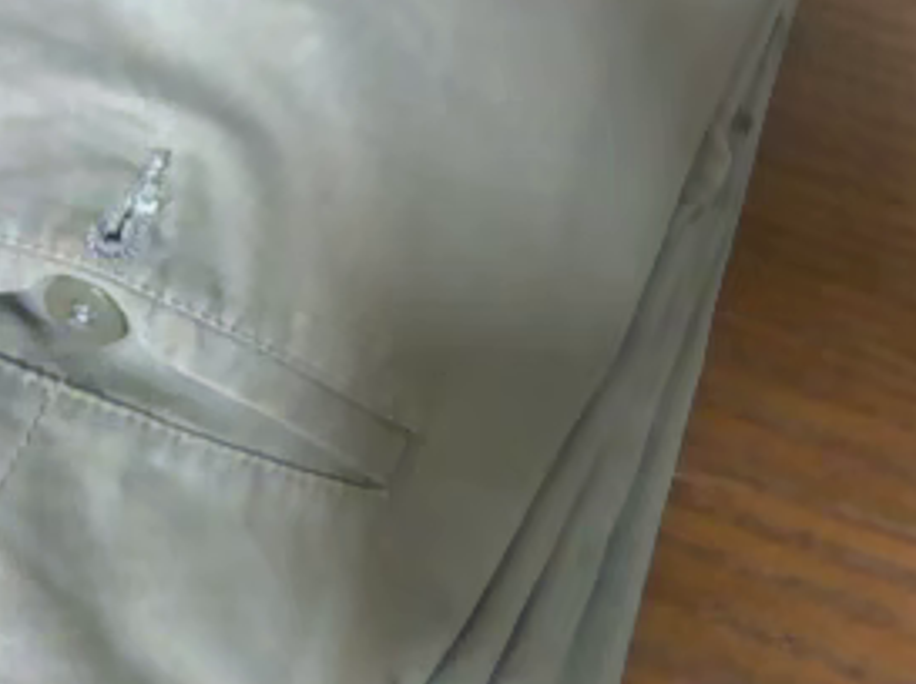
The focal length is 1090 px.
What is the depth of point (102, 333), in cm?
19.3
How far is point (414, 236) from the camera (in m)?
0.203
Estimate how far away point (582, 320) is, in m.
0.205
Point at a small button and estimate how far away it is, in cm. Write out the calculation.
Pixel: (82, 310)
Edges: (42, 292), (126, 334)
Size in pixels = √((126 - 42)² + (334 - 292)²) = 94 px
Physical size ≈ 1.7 cm
Depth = focal length · physical size / size in pixels = 1090 · 1.7 / 94 = 19.7 cm
